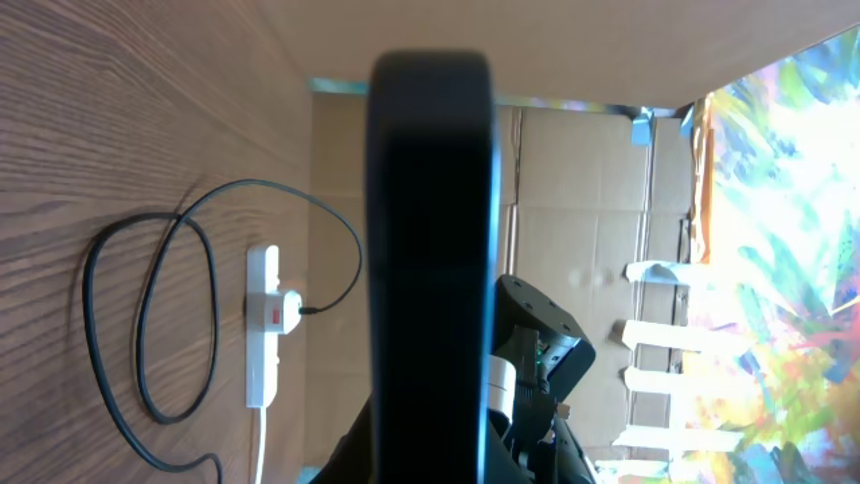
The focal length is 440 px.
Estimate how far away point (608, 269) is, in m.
0.986
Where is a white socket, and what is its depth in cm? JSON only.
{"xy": [270, 326], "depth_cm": 53.2}
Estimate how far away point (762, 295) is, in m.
1.020
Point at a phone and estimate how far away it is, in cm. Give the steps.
Position in the image: (430, 242)
Endpoints: (368, 266), (491, 266)
Size in pixels = 491 - 368 = 123 px
Physical size ~ 1.4 cm
Distance from the camera = focal length * physical size / size in pixels = 440 * 1.4 / 123 = 5.0 cm
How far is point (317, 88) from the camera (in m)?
0.894
